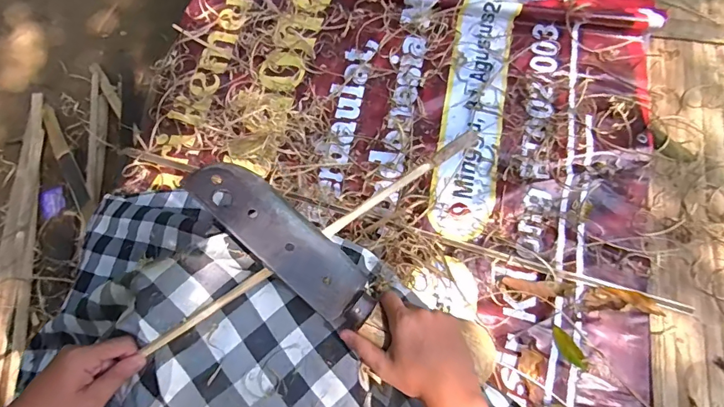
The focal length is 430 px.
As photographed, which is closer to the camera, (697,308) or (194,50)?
(697,308)

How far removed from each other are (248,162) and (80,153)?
31.00 inches

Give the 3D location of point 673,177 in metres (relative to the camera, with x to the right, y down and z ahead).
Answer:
(0.505, -0.042, 0.704)

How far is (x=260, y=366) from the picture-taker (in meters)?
0.448

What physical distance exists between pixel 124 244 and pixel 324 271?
0.354 m

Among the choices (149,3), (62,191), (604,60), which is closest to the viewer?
(604,60)

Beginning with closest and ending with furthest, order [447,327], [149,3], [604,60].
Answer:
[447,327], [604,60], [149,3]

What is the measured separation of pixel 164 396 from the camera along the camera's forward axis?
410 mm

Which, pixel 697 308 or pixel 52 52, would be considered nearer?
pixel 697 308

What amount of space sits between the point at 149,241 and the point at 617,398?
0.674 m

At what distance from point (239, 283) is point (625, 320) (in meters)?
0.537

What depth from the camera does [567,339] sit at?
0.601 meters

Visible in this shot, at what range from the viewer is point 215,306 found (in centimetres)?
44.9

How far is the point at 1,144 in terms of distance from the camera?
4.113ft

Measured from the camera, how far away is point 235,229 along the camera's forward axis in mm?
447

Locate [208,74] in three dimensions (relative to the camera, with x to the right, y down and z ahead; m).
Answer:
(-0.279, -0.235, 0.787)

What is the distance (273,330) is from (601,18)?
2.505 feet

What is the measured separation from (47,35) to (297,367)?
1.411m

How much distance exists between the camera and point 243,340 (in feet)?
1.471

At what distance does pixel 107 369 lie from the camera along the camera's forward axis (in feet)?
1.389

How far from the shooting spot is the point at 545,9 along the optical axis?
814 millimetres

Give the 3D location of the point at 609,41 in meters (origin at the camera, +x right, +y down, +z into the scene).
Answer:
(0.447, -0.292, 0.784)

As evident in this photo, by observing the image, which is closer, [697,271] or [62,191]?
[697,271]
